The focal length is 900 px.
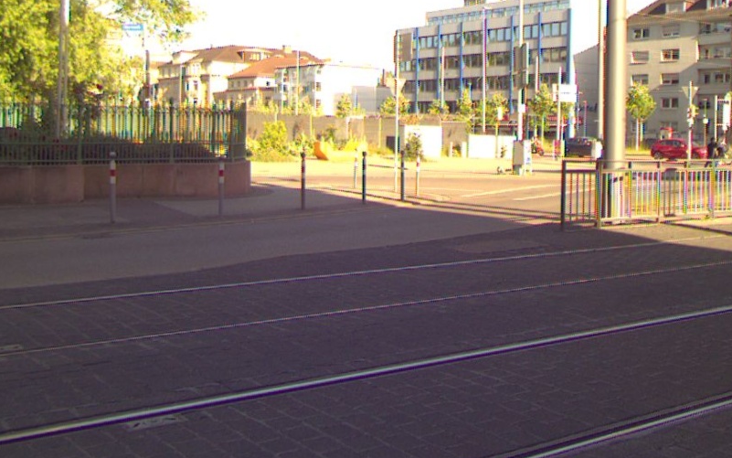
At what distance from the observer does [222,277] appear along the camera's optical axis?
814 centimetres

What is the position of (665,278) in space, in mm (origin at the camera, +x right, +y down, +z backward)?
(2738, 421, -8358)

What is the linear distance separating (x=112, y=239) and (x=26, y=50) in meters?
48.5

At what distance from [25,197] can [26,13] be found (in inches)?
1702

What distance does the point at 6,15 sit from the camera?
165ft

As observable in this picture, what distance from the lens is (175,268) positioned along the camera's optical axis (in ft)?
28.0

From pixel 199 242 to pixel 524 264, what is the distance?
4171 millimetres

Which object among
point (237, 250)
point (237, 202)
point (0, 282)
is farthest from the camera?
point (237, 202)

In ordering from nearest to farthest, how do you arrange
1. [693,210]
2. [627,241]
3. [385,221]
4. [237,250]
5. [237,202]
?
[237,250] < [627,241] < [385,221] < [693,210] < [237,202]

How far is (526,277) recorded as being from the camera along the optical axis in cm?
856

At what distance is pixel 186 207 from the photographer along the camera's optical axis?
49.5 feet

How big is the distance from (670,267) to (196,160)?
1086 centimetres

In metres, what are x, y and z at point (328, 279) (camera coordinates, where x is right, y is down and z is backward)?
(-0.34, 0.42, -8.19)

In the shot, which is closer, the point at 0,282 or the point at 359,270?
the point at 0,282

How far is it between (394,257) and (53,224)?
5.58 meters

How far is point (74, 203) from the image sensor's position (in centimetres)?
1496

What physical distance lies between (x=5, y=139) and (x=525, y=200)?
9556 mm

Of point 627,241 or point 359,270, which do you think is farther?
point 627,241

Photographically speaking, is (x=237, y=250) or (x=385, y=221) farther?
(x=385, y=221)

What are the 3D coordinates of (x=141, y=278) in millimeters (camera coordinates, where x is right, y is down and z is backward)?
(-2017, 418, -8125)

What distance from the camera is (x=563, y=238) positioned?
37.3 ft

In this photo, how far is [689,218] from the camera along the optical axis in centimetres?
1382

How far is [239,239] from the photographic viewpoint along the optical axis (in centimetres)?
1131
